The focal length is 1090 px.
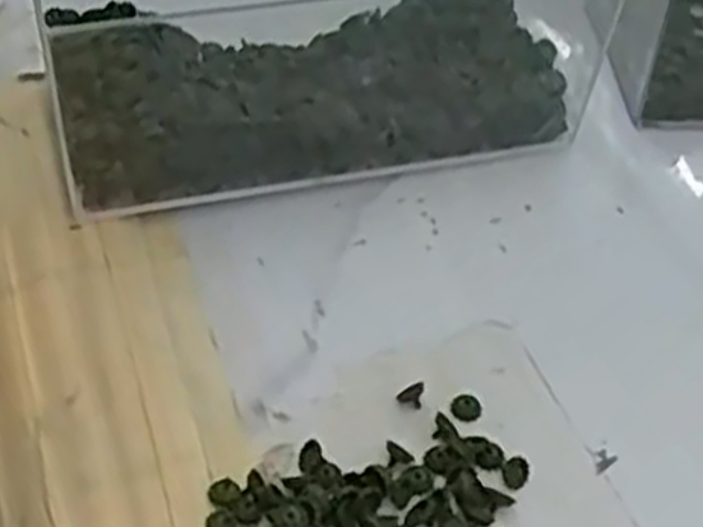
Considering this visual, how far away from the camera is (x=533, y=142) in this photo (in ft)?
1.21

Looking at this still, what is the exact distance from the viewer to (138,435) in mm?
282

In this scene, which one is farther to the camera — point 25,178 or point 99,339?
point 25,178

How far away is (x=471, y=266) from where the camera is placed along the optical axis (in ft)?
1.11

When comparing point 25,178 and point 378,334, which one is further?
point 25,178

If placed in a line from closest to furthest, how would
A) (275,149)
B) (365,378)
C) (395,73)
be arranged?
(365,378), (275,149), (395,73)

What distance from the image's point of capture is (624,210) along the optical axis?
356mm

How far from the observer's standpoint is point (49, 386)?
29.1cm

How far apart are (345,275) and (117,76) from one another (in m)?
0.10

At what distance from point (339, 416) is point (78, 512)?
0.07 metres

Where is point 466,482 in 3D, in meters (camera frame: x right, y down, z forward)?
(0.029, 0.056, 0.280)

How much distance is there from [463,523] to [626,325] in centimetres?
8.6

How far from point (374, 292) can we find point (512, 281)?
0.140 ft

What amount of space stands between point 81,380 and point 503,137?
6.27 inches

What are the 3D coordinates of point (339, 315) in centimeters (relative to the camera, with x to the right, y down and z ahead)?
(-0.4, 1.5, 32.4)

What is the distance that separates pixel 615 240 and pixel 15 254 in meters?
0.18

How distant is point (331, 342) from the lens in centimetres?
31.7

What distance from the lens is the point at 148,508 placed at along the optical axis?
269 millimetres

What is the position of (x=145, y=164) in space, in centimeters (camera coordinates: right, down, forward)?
(-6.3, -3.0, 33.3)

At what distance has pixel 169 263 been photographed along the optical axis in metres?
0.33

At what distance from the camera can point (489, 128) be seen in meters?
0.36

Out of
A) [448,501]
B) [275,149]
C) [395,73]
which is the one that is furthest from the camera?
[395,73]

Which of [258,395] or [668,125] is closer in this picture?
[258,395]
